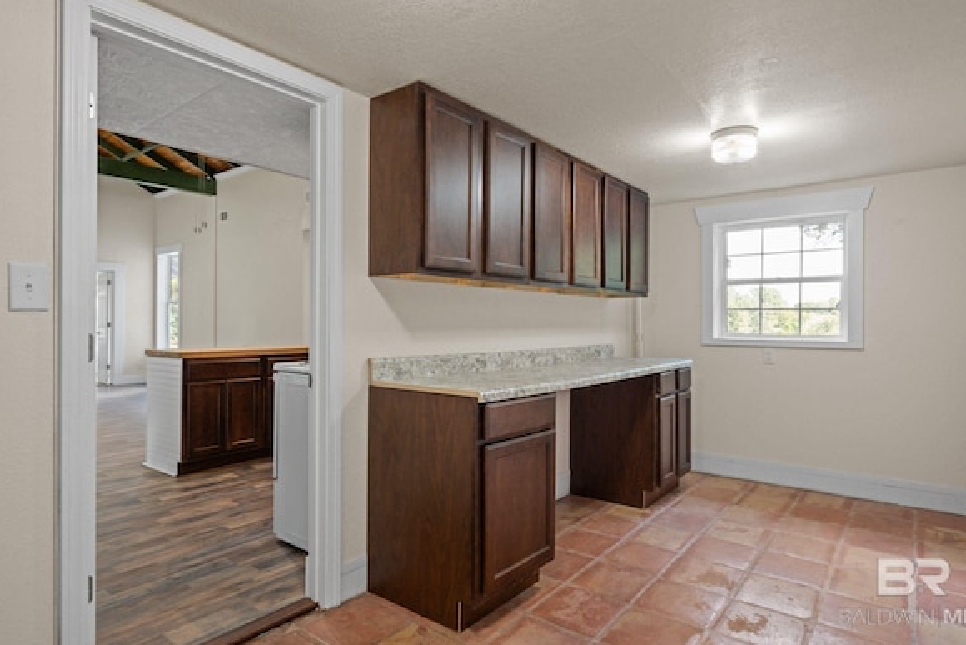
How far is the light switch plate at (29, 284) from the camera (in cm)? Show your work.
Endpoints: (29, 263), (29, 312)
True size: about 14.3 cm
Apparent size = 312 - 263 = 49 px
Focal length: about 570 px
Depth = focal length * true size / apparent size = 570 * 14.3 / 49 = 166.3 cm
